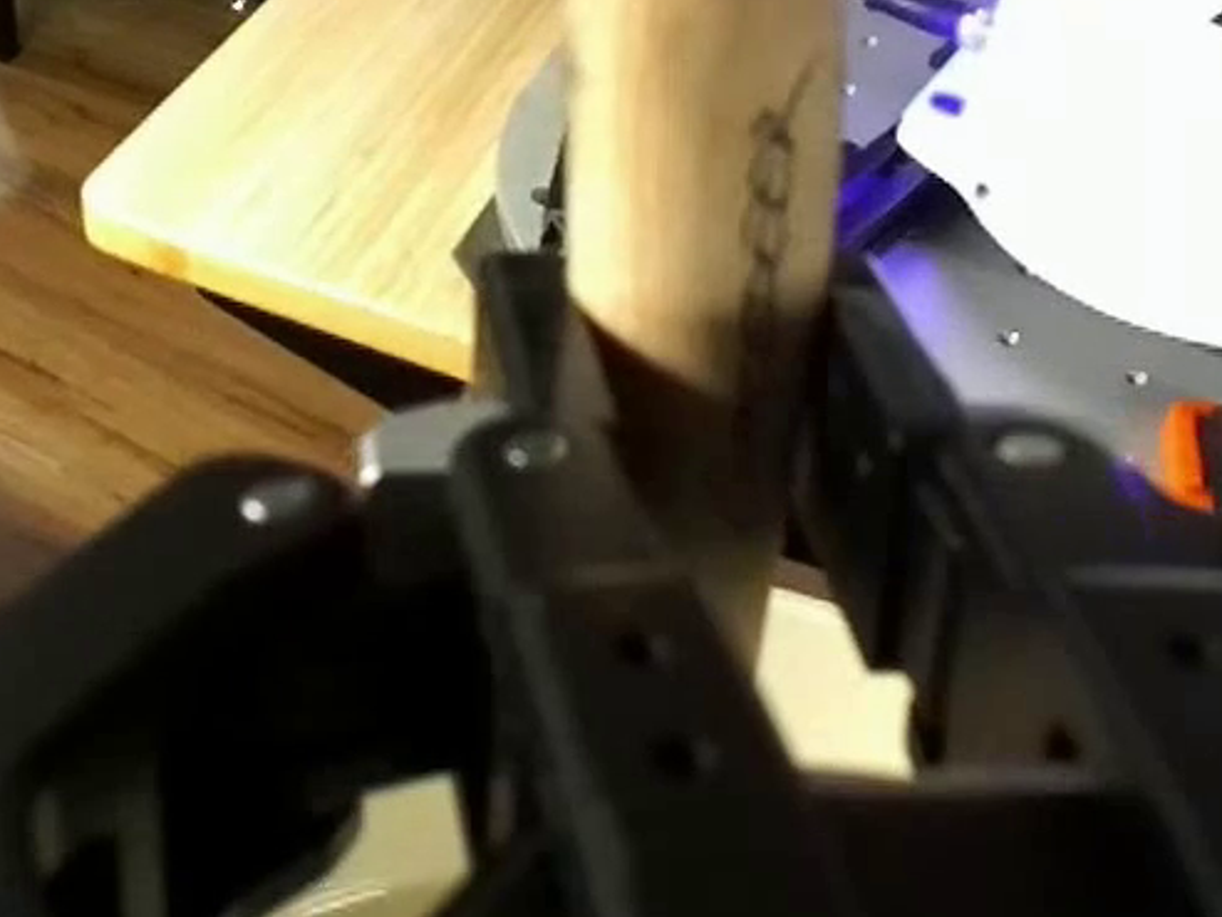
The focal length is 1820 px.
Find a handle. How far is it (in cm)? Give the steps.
Location: (700, 11)
Edge pixels: (566, 158), (836, 158)
Size in the image = 836 − 566 = 270 px
Physical size ≈ 2.2 cm
Distance = focal length × physical size ÷ size in the image = 1820 × 2.2 ÷ 270 = 14.8 cm
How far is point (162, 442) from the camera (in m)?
1.786
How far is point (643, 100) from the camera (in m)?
0.146
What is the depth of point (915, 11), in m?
0.638
